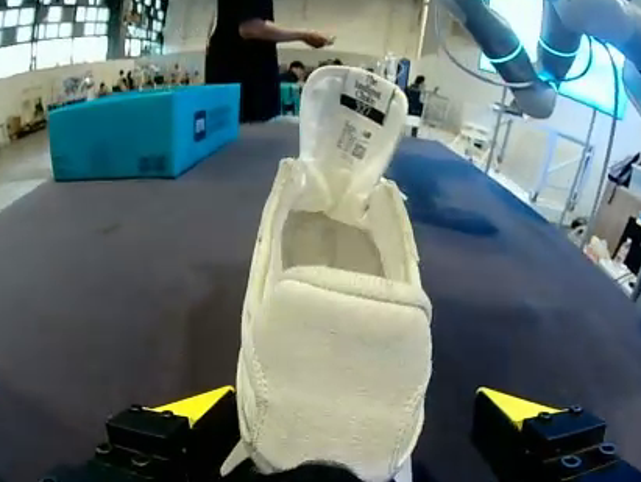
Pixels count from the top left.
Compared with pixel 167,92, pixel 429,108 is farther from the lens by 436.1 centimeters.
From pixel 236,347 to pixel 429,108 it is 538.5 centimeters.
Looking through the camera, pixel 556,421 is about 5.8 centimeters away.
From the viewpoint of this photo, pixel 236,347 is 20.4 centimeters away.
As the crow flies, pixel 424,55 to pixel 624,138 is 417.0 centimeters.
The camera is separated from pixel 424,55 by 530.1 centimeters.
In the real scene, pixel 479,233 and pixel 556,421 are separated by 37.9 centimeters, point to point.
